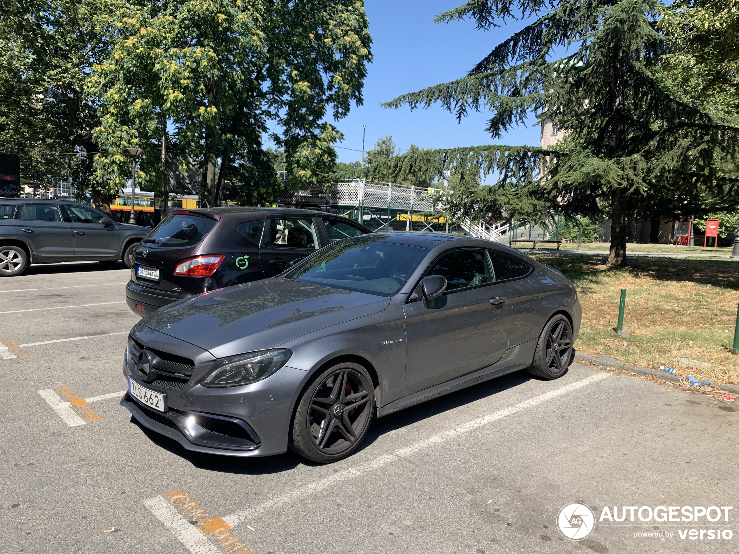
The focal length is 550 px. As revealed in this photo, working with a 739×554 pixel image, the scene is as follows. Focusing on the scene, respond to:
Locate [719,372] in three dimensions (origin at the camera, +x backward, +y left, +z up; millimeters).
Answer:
(-5988, -3810, -1043)

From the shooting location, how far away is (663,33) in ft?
35.9

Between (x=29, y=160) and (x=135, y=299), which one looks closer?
(x=135, y=299)

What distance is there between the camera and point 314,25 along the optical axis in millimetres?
23719

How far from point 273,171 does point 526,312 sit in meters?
21.6

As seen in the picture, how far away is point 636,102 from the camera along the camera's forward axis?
1268cm

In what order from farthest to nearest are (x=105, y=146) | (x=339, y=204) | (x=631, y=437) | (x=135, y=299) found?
1. (x=339, y=204)
2. (x=105, y=146)
3. (x=135, y=299)
4. (x=631, y=437)

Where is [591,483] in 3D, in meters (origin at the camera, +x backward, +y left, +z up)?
(-3.54, -1.43, -1.33)

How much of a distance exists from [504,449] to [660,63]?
11.4m

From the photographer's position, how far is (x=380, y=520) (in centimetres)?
300

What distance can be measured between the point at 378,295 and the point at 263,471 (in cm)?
150

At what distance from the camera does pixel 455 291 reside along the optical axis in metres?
4.58

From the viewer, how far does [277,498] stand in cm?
321

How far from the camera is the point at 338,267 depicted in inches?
192

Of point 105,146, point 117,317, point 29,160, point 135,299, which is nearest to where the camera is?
point 135,299

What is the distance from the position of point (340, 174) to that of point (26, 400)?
215ft

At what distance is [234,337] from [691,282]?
37.1 ft

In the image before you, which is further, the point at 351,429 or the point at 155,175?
the point at 155,175

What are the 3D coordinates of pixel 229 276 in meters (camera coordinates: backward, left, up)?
(-6.21, 1.58, 0.01)

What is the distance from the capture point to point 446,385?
4.44 m

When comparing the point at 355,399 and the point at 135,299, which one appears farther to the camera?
the point at 135,299

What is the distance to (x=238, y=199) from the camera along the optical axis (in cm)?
2606

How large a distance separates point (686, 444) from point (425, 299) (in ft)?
7.56
